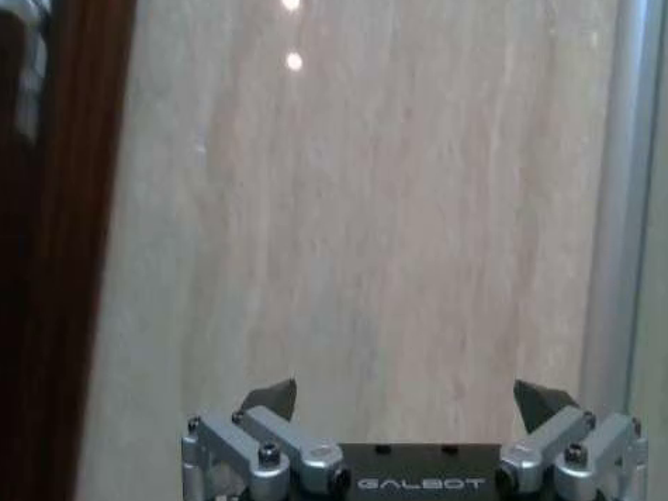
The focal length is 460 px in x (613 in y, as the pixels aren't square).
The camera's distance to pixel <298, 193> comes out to 46.0 cm.
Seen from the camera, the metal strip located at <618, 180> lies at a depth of 46.3 cm.
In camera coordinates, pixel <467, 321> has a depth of 47.2 cm.
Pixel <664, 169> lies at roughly 45.2 cm from the camera.
